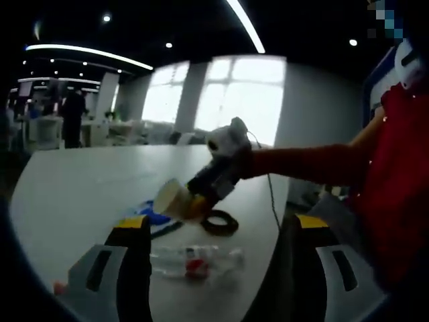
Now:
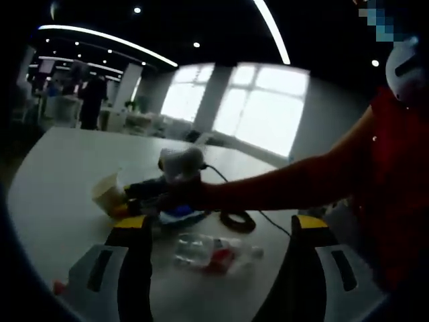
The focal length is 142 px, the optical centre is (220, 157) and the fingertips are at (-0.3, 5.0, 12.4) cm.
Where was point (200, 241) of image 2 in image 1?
[175, 251]
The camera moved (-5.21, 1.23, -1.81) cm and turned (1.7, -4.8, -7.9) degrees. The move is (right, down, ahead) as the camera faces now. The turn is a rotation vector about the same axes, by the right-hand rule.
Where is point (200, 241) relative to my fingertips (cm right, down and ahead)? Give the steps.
In image 1: (175, 251)
Lens distortion: too large to triangulate
Estimated depth ~ 22.0 cm
Right of the camera ~ -3.4 cm
Down from the camera ~ 15.0 cm
Offset = (right, down, depth) - fingertips = (-3.4, 15.0, 22.0) - (-0.3, 5.0, 12.4) = (-3.1, 10.0, 9.6) cm
Between the fingers? no
